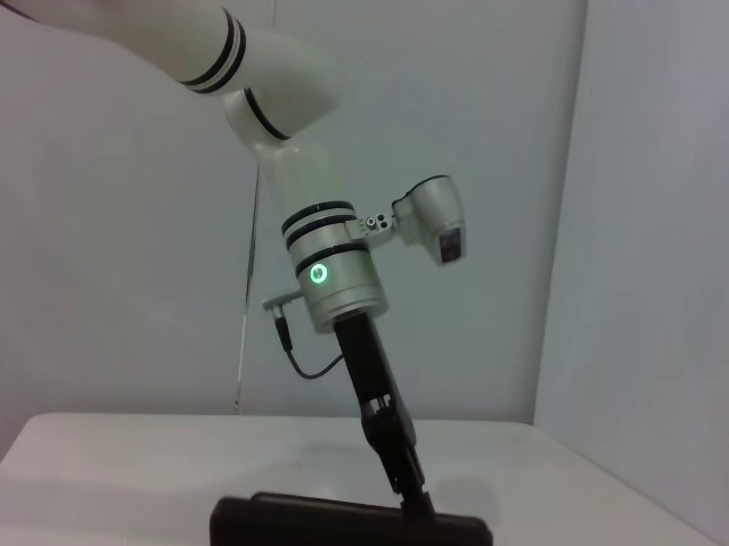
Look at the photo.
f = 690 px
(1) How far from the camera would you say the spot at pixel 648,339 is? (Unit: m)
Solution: 0.737 meters
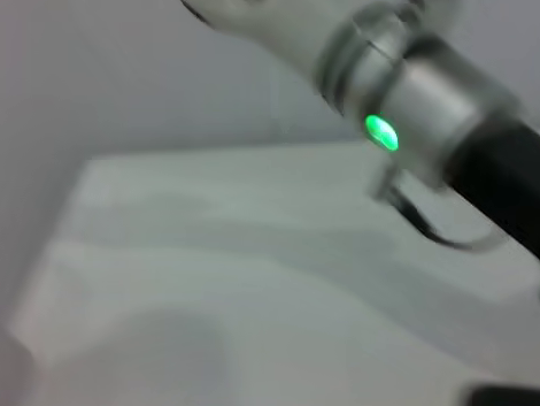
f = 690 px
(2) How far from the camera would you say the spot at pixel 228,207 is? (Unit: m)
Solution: 0.657 meters
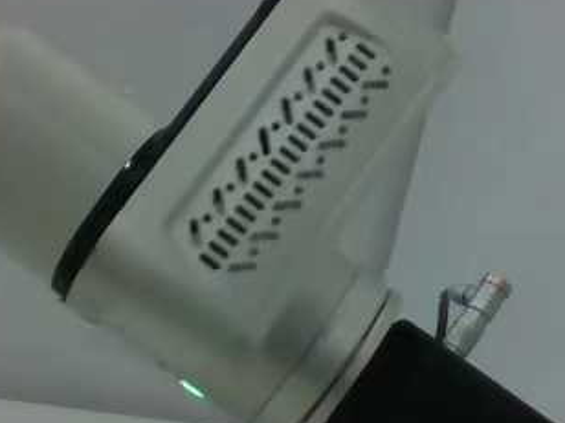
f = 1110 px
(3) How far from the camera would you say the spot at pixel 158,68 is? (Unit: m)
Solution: 0.827 meters
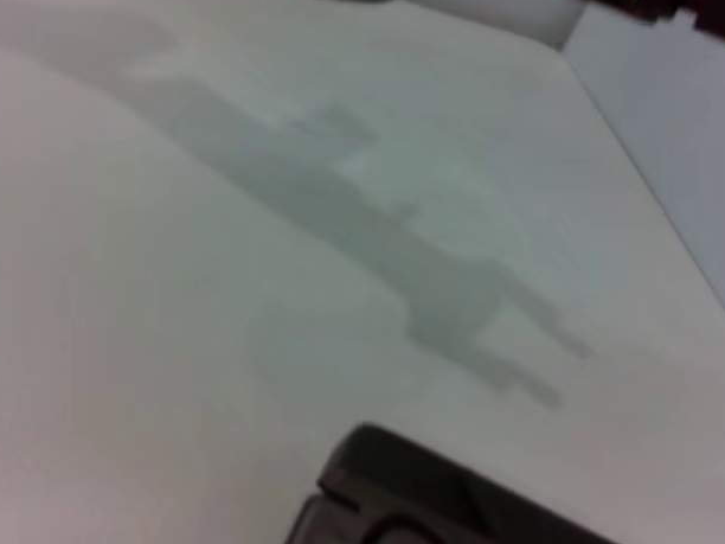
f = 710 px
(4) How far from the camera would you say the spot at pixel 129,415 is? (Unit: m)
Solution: 0.300 meters
